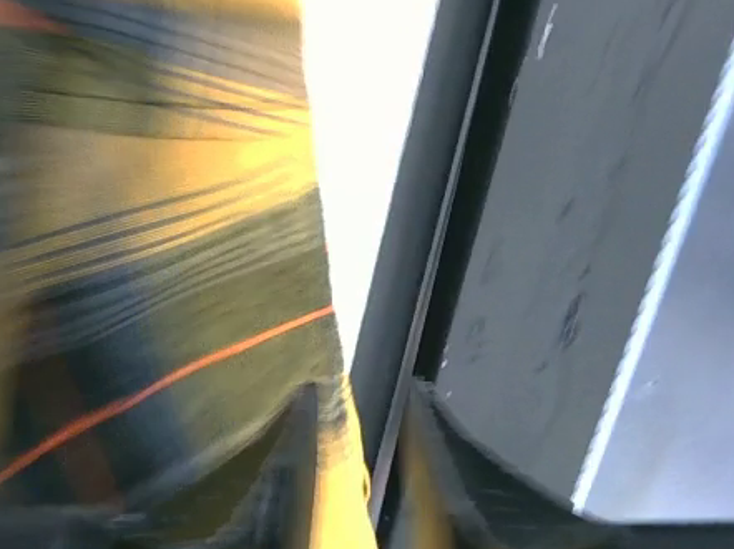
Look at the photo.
The estimated depth of the spot at (424, 541) from the camera is 106 mm.
From the viewpoint of this photo, the spot at (137, 395) is 161 mm away.
Along the camera's viewing axis, the spot at (386, 191) is 212 mm out.
Depth-wise, the spot at (527, 458) exceeds the spot at (570, 88) by 58 mm.
The spot at (706, 234) appears at a camera distance of 315 mm.
